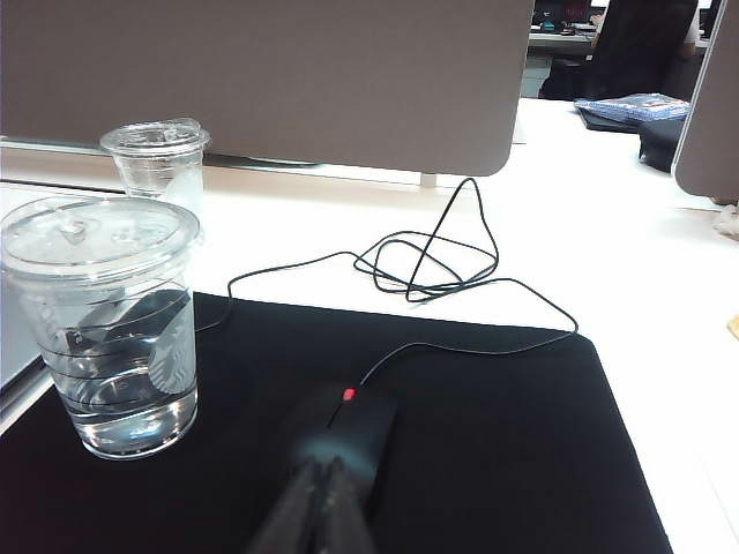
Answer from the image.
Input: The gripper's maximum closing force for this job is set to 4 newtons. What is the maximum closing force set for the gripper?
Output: 4 newtons
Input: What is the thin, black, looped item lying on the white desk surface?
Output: A cable
Input: Measure point x=477, y=311 to point x=244, y=372, straight line. Use cm.
Output: 19.9cm.
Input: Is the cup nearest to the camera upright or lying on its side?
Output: Upright
Input: Which would the camera see as farther away: point x=277, y=358 or the cup at x=156, y=161?
Output: The cup at x=156, y=161.
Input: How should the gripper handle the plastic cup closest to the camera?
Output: Grip it gently around the sides and keep it level so that the thin plastic is not crushed and nothing spills.
Input: how far point x=271, y=374 from point x=240, y=221
Use cm.
Output: 28.1cm.
Input: How far from the cup at x=156, y=161 is the black mouse at x=345, y=427? Use cm.
Output: 31.6cm.
